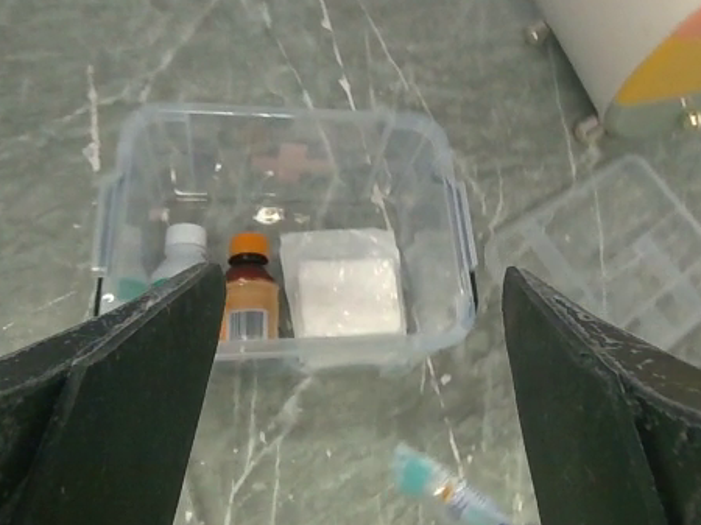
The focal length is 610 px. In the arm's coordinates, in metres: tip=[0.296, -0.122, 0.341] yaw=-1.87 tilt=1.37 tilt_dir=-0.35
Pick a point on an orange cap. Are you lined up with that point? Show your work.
Orange cap: pixel (251, 242)
Going straight down, the gripper lands at: (287, 445)
Error right in the picture ≈ -0.041 m
Error up in the picture ≈ 0.135 m
Picture right, in the arm's axes = (cos(yaw), sin(yaw)) = (cos(-1.87), sin(-1.87)) = (-0.295, -0.956)
Picture up, in the arm's axes = (-sin(yaw), cos(yaw)) = (0.956, -0.295)
Move = error right × picture right + error up × picture up = -0.041 × (-0.295, -0.956) + 0.135 × (0.956, -0.295) = (0.141, -0.001) m
Goal = tip + move = (0.296, -0.122) + (0.141, -0.001) = (0.437, -0.123) m
Length of the move = √(0.141² + (-0.001)²) = 0.141 m
Lined up (within 0.02 m)? 0.141 ≥ 0.02, so no
